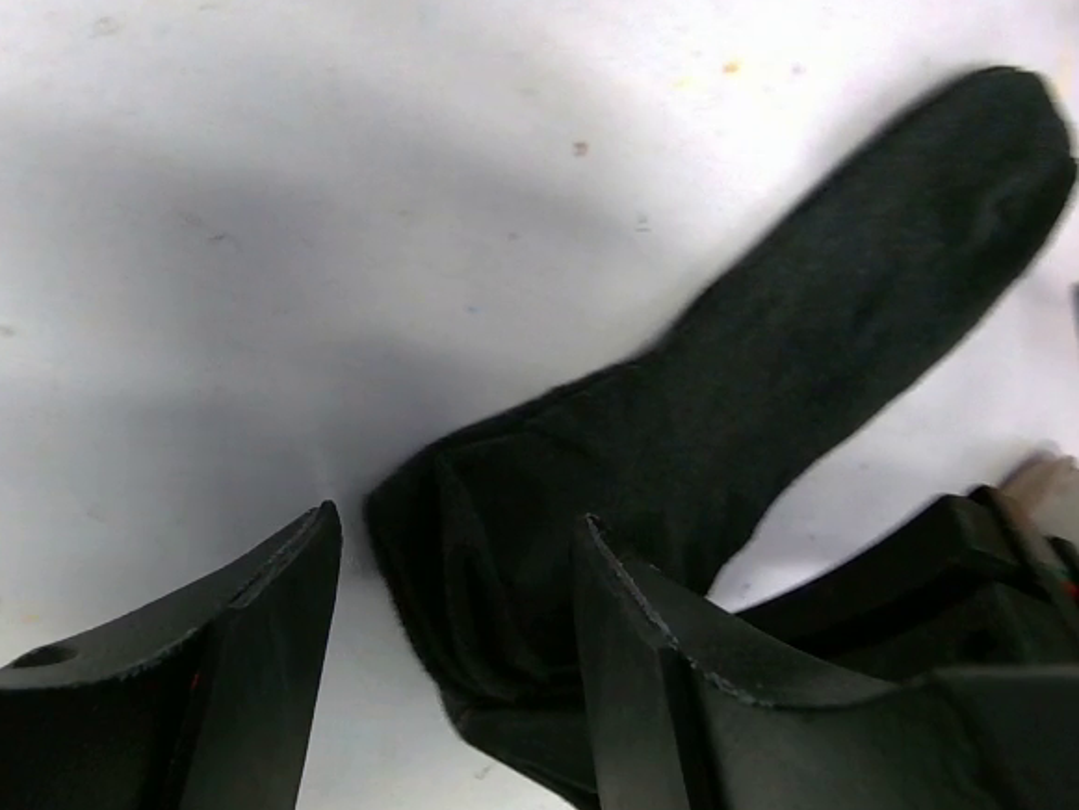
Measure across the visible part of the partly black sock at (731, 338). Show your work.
Actual size: about 20.6 cm
Opposite edges: (443, 690), (934, 93)
Size in pixels = sqrt((934 - 443)^2 + (690 - 93)^2) = 773 px
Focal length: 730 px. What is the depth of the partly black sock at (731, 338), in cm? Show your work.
Depth = focal length * actual size / size in pixels = 730 * 20.6 / 773 = 19.5 cm
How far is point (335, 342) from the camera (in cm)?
14.2
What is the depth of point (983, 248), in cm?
22.6
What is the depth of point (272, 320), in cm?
13.4
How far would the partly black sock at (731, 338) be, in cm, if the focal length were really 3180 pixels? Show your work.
Depth = focal length * actual size / size in pixels = 3180 * 20.6 / 773 = 84.7 cm
